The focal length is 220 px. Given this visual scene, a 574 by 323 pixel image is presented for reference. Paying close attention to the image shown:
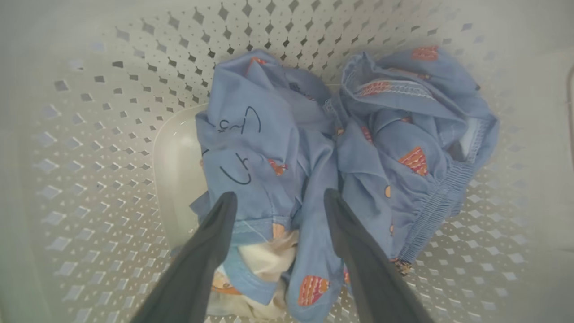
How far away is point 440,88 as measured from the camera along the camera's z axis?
15.3 centimetres

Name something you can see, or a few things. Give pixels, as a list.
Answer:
- basket [112, 112]
- clothes [268, 147]

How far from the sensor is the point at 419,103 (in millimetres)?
151

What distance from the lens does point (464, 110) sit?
146mm

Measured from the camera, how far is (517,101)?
0.140 m
